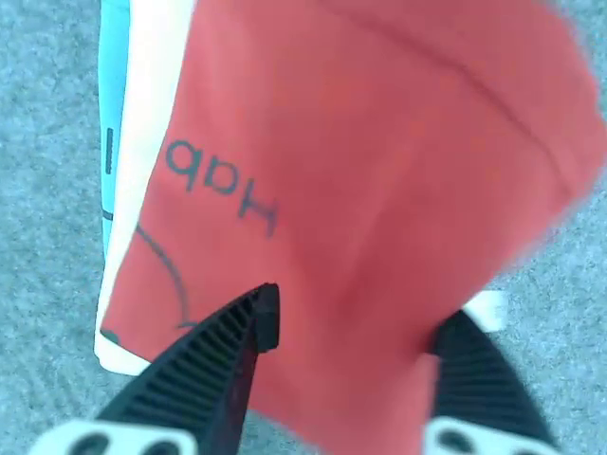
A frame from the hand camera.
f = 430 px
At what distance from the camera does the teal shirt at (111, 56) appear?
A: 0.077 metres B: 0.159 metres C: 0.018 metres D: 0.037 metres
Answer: B: 0.159 metres
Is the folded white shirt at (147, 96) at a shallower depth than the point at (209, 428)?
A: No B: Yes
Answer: A: No
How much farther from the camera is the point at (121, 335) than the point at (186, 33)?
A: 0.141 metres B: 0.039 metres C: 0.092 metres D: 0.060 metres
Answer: B: 0.039 metres
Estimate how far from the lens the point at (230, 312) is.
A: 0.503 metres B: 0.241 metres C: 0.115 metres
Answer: C: 0.115 metres
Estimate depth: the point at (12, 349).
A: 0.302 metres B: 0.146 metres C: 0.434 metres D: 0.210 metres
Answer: D: 0.210 metres
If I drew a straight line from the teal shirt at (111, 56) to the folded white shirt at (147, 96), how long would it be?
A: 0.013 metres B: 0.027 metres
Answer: B: 0.027 metres
